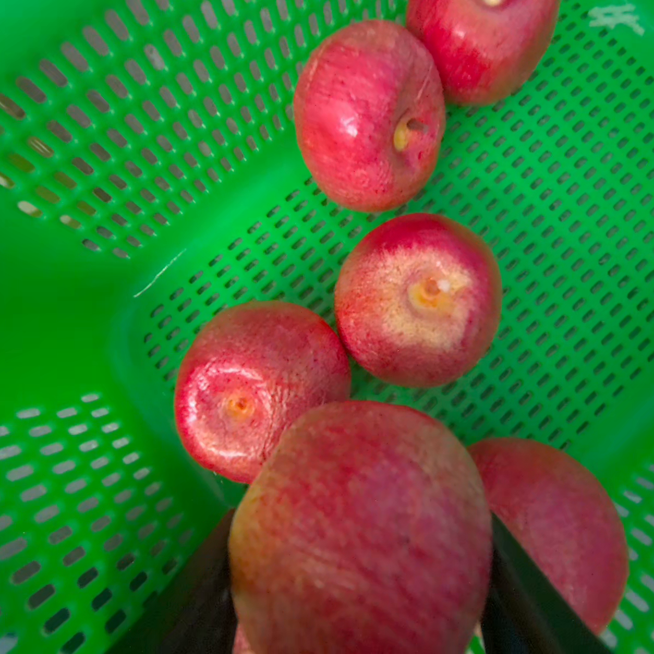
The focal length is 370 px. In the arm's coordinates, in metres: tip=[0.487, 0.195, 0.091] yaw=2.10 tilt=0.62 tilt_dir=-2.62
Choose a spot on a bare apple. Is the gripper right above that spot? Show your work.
Bare apple: at (359, 476)
Going straight down, the gripper lands at: (362, 528)
Error right in the picture ≈ -0.001 m
Error up in the picture ≈ 0.019 m
Picture right, in the arm's axes = (cos(yaw), sin(yaw)) = (cos(2.10), sin(2.10)) = (-0.505, 0.863)
Picture up, in the arm's axes = (-sin(yaw), cos(yaw)) = (-0.863, -0.505)
Move = error right * picture right + error up * picture up = -0.001 * (-0.505, 0.863) + 0.019 * (-0.863, -0.505) = (-0.016, -0.010) m
Goal = tip + move = (0.487, 0.195) + (-0.016, -0.010) = (0.471, 0.185) m
Distance to move = sqrt((-0.016)^2 + (-0.010)^2) = 0.019 m
Lined up (within 0.02 m)? 0.019 < 0.02, so yes
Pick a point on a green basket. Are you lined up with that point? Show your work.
Green basket: at (640, 283)
Going straight down, the gripper lands at: (362, 528)
Error right in the picture ≈ 0.132 m
Error up in the picture ≈ 0.081 m
Picture right, in the arm's axes = (cos(yaw), sin(yaw)) = (cos(2.10), sin(2.10)) = (-0.505, 0.863)
Picture up, in the arm's axes = (-sin(yaw), cos(yaw)) = (-0.863, -0.505)
Move = error right * picture right + error up * picture up = 0.132 * (-0.505, 0.863) + 0.081 * (-0.863, -0.505) = (-0.137, 0.073) m
Goal = tip + move = (0.487, 0.195) + (-0.137, 0.073) = (0.350, 0.268) m
Distance to move = sqrt((-0.137)^2 + 0.073^2) = 0.155 m
Lined up (within 0.02 m)? 0.155 >= 0.02, so no
